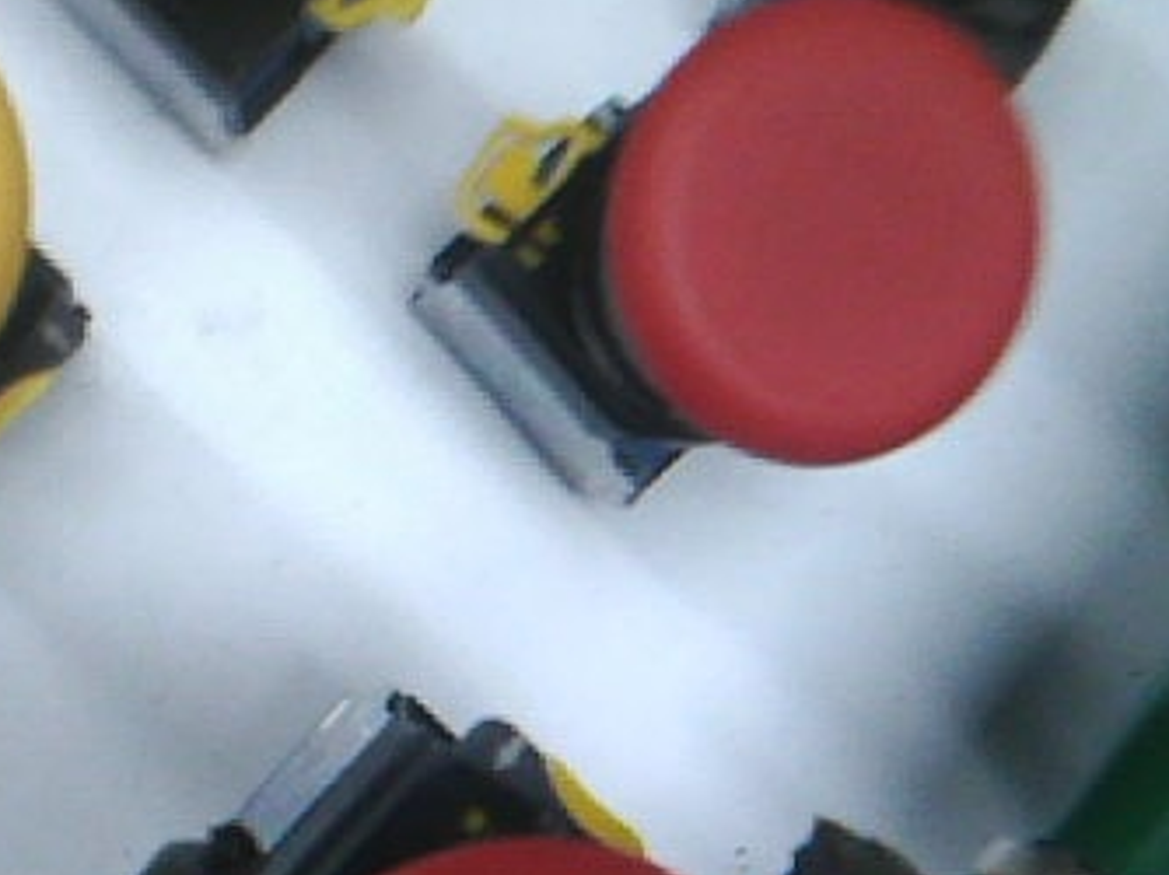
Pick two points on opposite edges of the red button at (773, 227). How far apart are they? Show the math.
True size: about 3.6 cm
Endpoints: (607, 227), (1037, 227)
Size in pixels = 1037 - 607 = 430 px
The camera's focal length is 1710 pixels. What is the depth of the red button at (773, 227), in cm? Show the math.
Depth = focal length * true size / size in pixels = 1710 * 3.6 / 430 = 14.3 cm
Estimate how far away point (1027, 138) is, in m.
0.144
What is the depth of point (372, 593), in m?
0.210
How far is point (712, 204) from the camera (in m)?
0.138
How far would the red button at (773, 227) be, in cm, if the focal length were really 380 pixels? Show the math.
Depth = focal length * true size / size in pixels = 380 * 3.6 / 430 = 3.2 cm
